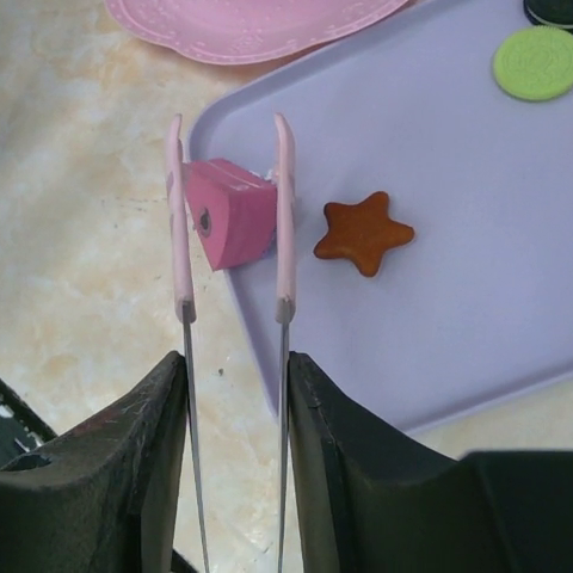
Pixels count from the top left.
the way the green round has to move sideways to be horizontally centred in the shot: left.
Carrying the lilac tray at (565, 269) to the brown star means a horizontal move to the left in the frame.
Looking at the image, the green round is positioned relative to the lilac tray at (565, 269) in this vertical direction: up.
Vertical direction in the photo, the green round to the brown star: down.
